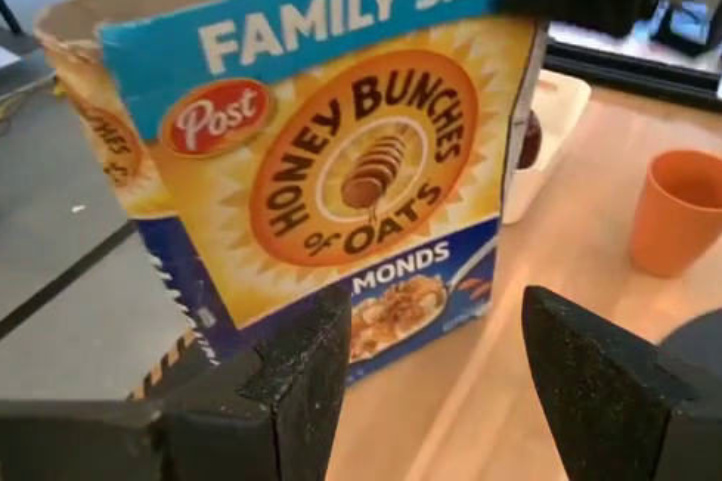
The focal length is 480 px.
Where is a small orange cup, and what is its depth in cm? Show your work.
Position in the image: (697, 188)
Edges: (671, 275), (707, 154)
Span in the image = sqrt((707 - 671)^2 + (275 - 154)^2) = 126 px
Physical span ≈ 11.3 cm
Distance = focal length * physical span / span in the image = 480 * 11.3 / 126 = 43.0 cm
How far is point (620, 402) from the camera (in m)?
0.07
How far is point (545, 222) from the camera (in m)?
0.52
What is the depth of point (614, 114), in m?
0.65
